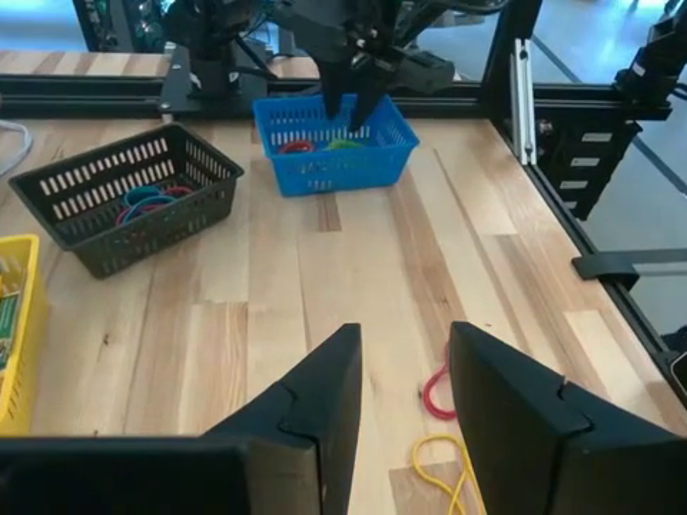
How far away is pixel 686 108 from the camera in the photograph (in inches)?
104.12

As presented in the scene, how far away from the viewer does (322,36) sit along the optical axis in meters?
0.385

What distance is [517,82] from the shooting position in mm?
560

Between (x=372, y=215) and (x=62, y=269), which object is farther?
(x=372, y=215)

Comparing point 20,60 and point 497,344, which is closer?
point 497,344

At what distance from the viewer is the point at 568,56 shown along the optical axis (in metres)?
2.912

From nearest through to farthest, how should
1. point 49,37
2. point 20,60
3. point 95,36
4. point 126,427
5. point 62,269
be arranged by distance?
point 126,427 → point 62,269 → point 20,60 → point 95,36 → point 49,37

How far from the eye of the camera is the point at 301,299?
0.386m

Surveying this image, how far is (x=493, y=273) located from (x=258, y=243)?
0.217 metres

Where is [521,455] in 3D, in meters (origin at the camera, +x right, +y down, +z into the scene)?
(0.027, 0.030, 0.067)

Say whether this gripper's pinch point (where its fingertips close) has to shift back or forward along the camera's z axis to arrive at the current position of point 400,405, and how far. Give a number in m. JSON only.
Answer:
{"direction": "forward", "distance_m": 0.214}

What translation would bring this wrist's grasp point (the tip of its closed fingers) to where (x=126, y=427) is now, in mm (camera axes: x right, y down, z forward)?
(-155, 89, 195)

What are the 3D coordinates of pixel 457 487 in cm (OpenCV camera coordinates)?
(7.1, 14.3, 28.3)

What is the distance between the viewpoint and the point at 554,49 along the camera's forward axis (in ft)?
9.769

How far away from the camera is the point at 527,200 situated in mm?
500

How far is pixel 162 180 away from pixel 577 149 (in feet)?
1.873

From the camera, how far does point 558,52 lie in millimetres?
2960

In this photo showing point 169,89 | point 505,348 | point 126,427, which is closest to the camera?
point 505,348

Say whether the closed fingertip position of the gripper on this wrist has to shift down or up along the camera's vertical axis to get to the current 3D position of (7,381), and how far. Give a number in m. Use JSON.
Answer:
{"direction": "down", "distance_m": 0.048}

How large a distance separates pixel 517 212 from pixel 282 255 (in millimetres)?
252

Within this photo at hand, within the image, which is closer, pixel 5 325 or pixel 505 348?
pixel 505 348

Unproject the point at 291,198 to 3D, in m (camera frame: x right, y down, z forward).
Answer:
(-0.053, -0.061, 0.480)

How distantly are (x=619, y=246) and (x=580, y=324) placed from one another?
160.7cm

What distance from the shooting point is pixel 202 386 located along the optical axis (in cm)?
32.6

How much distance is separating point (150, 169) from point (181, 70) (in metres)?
0.216

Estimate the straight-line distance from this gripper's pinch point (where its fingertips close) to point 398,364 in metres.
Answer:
0.247

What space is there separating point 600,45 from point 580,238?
11.063 ft
